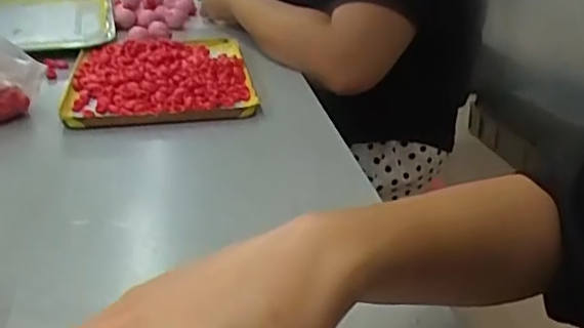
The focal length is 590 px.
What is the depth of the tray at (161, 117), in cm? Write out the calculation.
Edges: (58, 111), (259, 97)
True size ≈ 24.0 cm
Size in pixels = √((259 - 58)² + (111 - 97)²) = 201 px
Depth = focal length · true size / size in pixels = 590 · 24.0 / 201 = 70.4 cm
